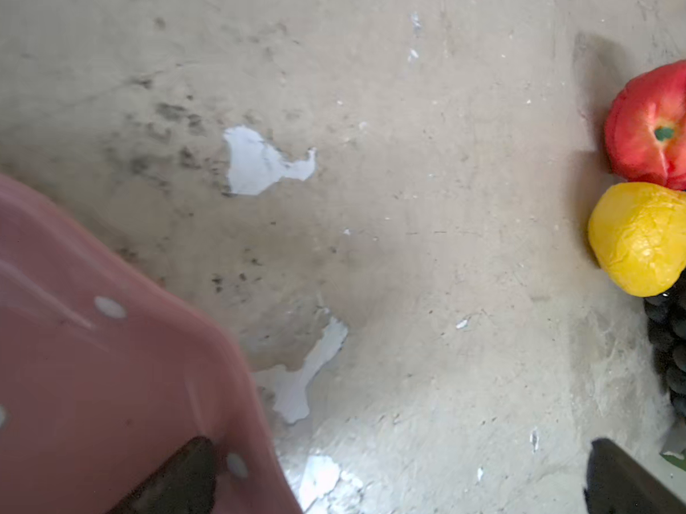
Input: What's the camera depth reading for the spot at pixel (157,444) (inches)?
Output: 4.0
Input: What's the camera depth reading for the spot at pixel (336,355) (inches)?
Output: 5.2
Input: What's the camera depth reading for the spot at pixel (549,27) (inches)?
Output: 8.4
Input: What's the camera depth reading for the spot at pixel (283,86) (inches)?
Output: 5.3
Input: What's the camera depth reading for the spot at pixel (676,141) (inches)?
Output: 7.2
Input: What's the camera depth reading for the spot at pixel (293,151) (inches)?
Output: 5.2
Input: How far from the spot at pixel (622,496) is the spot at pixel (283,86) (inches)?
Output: 5.6
